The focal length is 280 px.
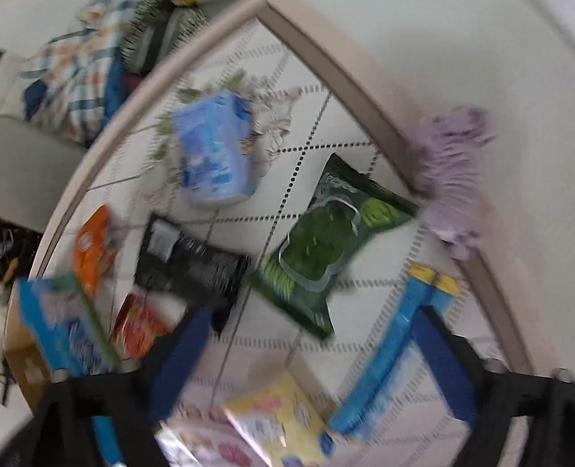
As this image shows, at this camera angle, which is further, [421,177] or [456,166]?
[421,177]

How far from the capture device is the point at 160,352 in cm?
7.6

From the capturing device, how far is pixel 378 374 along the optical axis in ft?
0.646

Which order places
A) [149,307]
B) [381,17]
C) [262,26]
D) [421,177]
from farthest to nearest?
[149,307], [262,26], [381,17], [421,177]

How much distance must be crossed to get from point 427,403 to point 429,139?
22.4 cm

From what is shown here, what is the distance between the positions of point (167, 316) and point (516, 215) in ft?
1.142

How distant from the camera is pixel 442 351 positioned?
0.245 feet

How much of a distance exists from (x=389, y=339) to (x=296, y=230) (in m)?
0.114

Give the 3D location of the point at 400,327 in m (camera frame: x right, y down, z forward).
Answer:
(0.086, 0.074, 0.193)

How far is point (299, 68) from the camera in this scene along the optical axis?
0.729 feet

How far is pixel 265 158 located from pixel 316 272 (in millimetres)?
112

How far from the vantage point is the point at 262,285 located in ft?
0.637

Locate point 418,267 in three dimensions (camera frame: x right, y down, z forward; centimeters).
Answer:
(10.2, 2.7, 19.8)

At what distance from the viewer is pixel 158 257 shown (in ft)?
0.828

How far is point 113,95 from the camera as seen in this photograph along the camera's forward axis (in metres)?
0.611

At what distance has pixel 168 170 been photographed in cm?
26.3

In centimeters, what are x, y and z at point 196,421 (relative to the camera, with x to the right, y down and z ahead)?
(-11.5, 22.5, 26.6)

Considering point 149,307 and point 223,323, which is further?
point 149,307

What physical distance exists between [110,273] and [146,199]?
0.112m

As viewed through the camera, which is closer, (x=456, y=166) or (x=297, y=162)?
(x=456, y=166)

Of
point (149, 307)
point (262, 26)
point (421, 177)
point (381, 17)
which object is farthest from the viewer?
point (149, 307)

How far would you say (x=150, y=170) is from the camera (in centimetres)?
27.1

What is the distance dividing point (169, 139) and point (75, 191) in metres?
0.201
